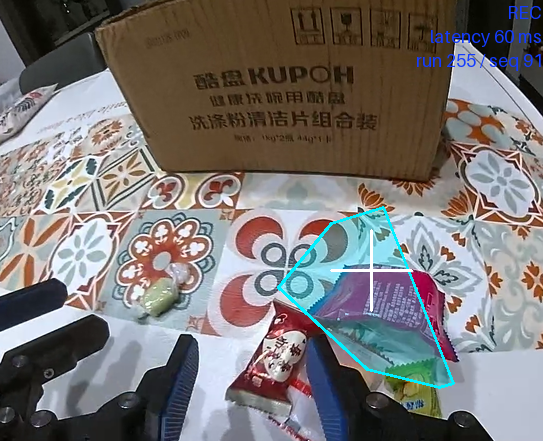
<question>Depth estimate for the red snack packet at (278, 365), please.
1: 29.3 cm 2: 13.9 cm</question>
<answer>2</answer>
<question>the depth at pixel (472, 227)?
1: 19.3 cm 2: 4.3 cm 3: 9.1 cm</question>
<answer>1</answer>
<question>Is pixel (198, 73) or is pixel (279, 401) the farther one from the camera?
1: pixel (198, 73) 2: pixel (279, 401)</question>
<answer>1</answer>
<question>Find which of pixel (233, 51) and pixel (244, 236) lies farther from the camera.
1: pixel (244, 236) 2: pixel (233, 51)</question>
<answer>1</answer>
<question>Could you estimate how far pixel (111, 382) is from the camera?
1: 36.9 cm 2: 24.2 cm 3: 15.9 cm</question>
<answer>3</answer>
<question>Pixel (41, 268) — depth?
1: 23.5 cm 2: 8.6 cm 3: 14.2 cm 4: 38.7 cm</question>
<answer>1</answer>
